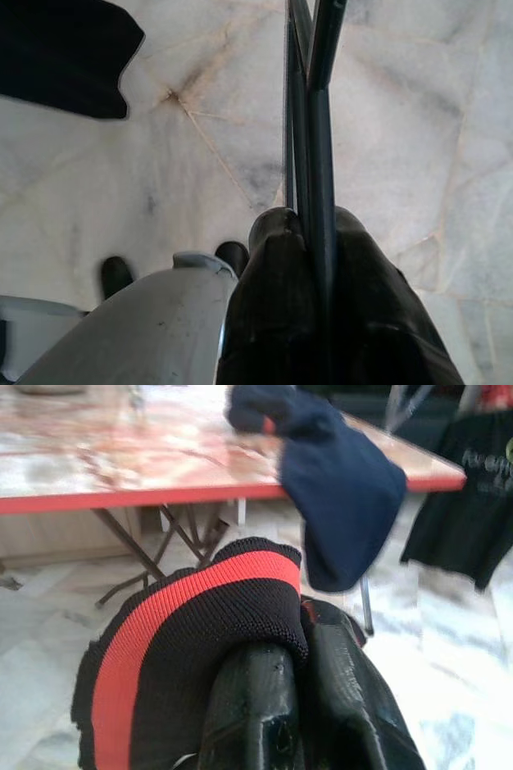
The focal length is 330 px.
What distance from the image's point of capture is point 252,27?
0.628 meters

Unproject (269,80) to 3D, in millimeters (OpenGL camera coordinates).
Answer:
(27, 216, -626)

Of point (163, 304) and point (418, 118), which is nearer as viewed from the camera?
point (163, 304)

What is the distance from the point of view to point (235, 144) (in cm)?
62.9

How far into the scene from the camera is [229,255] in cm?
61.3

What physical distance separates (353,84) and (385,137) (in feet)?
0.391

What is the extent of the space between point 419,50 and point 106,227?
2.302 feet

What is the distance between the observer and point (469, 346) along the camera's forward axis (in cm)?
63.8

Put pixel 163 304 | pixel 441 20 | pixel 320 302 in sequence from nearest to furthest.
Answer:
pixel 320 302 → pixel 163 304 → pixel 441 20

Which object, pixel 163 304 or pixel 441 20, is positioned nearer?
pixel 163 304

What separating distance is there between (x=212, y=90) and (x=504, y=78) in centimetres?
56.8

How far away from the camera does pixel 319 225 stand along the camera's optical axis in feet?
0.225

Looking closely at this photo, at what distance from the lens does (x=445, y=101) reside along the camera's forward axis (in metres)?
0.632

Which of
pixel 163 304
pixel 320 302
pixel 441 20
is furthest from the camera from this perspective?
pixel 441 20

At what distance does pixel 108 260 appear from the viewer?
2.117 feet

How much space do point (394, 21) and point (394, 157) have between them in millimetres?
264

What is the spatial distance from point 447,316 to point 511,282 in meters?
0.141

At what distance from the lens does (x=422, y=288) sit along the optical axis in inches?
25.13

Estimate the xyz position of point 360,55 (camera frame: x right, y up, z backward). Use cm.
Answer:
(20.3, 26.7, -62.8)

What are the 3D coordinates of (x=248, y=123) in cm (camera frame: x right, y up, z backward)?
(-1.6, 13.2, -62.8)

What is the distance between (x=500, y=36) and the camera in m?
0.627

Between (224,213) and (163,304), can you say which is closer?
(163,304)

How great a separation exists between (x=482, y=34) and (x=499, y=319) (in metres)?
0.560
